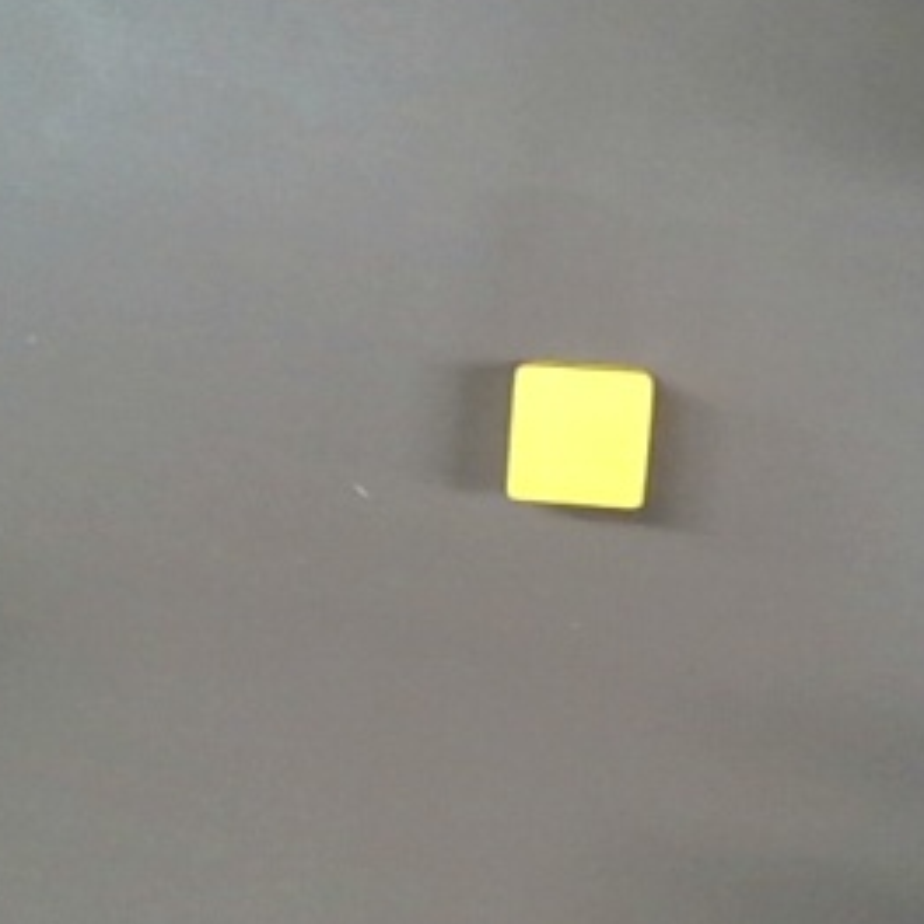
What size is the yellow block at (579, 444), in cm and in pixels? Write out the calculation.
Real size: about 5.0 cm
Endpoints: (576, 506), (585, 367)
Size in pixels = sqrt((585 - 576)^2 + (506 - 367)^2) = 139 px
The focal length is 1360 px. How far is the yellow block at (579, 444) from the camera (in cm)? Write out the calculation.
Depth = focal length * real size / size in pixels = 1360 * 5.0 / 139 = 48.9 cm
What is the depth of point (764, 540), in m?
0.54
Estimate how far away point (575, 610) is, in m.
0.55
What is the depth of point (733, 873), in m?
0.56
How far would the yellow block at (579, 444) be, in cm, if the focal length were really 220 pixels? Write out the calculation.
Depth = focal length * real size / size in pixels = 220 * 5.0 / 139 = 7.9 cm
